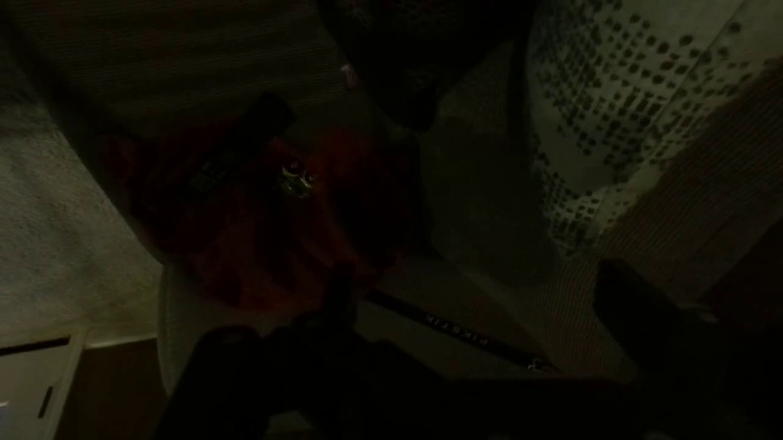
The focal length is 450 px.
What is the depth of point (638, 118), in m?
0.225
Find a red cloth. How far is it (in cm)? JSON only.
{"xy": [256, 233], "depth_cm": 77.0}
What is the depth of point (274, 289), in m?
0.780
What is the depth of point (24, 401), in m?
1.496
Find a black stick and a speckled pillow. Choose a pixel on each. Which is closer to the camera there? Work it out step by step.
Black stick: at (452, 327), depth ≈ 83.6 cm
Speckled pillow: at (618, 117), depth ≈ 23.5 cm
Comparison: 23.5 < 83.6
Answer: speckled pillow
